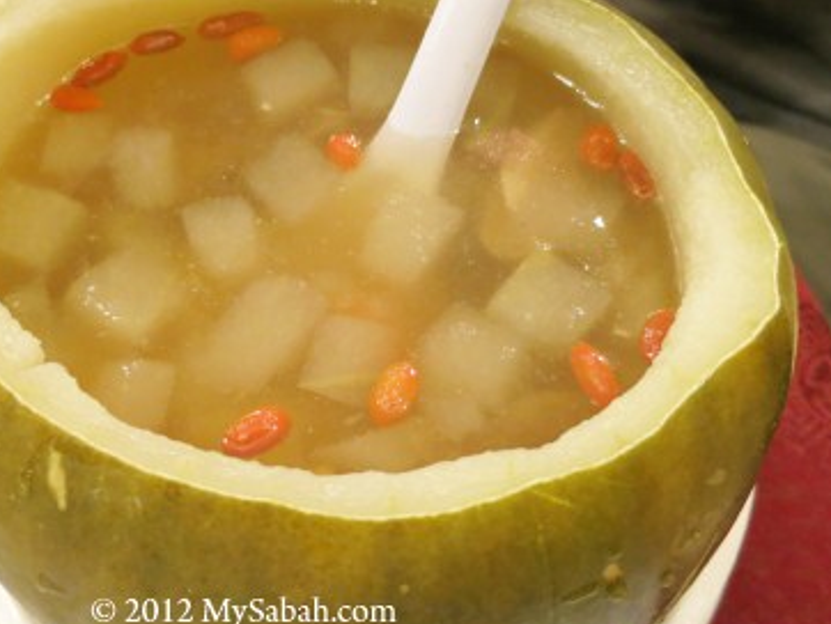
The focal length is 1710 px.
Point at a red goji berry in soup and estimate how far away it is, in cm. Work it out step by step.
Position in the image: (255, 432)
Edge pixels: (223, 448), (290, 418)
Span in the image = √((290 − 223)² + (448 − 418)²) = 73 px
True span ≈ 1.8 cm
Depth = focal length × true span ÷ span in the image = 1710 × 1.8 ÷ 73 = 42.2 cm
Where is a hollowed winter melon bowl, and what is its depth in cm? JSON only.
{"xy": [292, 531], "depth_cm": 37.6}
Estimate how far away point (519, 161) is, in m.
0.461
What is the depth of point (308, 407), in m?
0.418
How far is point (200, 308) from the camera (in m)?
0.436
